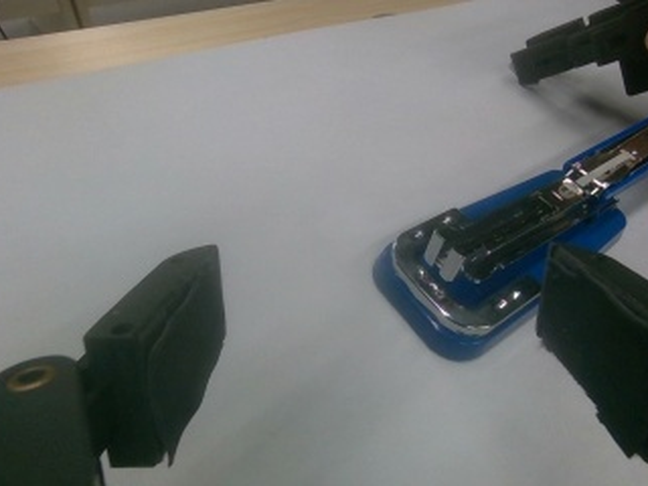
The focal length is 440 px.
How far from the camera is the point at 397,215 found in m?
0.217

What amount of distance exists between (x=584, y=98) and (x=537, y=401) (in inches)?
10.02

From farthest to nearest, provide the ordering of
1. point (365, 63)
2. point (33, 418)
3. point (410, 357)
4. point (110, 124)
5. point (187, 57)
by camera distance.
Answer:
point (365, 63)
point (187, 57)
point (110, 124)
point (410, 357)
point (33, 418)

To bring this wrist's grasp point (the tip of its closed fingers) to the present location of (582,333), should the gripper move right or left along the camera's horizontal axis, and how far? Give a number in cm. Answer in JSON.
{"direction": "right", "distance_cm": 3.5}

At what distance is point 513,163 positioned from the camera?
0.255 metres

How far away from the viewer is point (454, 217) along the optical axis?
192 mm

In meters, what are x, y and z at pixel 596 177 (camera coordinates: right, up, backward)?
(0.130, 0.031, -0.204)

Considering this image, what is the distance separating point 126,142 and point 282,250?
4.19 inches

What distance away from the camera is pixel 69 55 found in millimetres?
314

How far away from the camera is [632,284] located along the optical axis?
75 mm

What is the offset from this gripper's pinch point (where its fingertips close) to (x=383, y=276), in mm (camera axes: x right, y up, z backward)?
(12, -6, -69)

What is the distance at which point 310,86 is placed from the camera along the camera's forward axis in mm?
285

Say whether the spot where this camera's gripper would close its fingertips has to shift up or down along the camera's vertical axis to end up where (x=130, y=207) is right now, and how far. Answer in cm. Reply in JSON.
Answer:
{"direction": "up", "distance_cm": 2.4}

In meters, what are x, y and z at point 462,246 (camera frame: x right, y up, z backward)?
(0.050, -0.001, -0.157)

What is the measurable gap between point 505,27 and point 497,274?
0.314 m

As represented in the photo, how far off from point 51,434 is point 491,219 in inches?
6.34

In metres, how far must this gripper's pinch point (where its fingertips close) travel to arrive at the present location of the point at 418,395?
0.068

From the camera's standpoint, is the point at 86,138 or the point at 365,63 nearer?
the point at 86,138

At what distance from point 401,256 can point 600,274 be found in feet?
0.333

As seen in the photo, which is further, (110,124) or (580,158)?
(110,124)

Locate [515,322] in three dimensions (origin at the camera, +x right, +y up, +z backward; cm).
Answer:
(7.6, -3.2, -17.3)

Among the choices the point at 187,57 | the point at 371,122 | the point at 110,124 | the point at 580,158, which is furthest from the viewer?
the point at 187,57

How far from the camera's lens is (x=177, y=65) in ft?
0.924

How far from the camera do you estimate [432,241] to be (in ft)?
0.525

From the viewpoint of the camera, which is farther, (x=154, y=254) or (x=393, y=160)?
(x=393, y=160)

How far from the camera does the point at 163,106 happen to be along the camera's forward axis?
254mm
